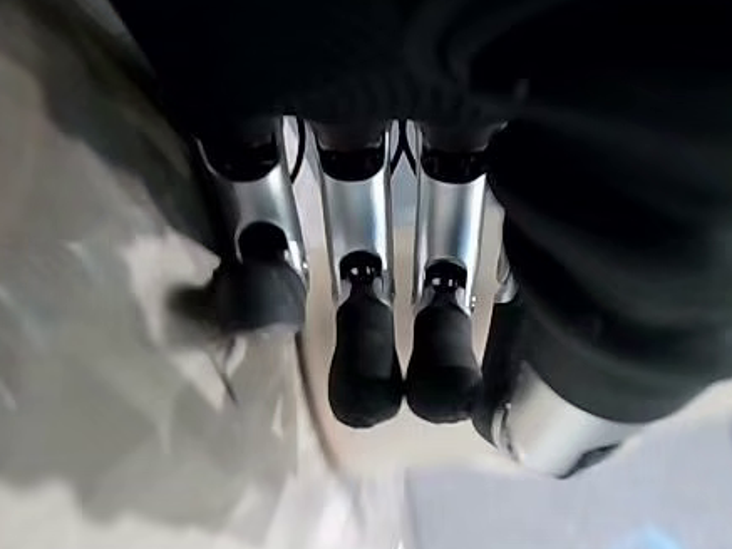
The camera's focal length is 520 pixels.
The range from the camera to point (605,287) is 0.064 meters.
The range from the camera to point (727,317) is 0.058 meters.
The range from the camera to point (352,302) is 0.147 meters.
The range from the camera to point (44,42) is 0.085 meters.
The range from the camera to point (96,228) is 0.093 meters.
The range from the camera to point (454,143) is 0.119 meters.
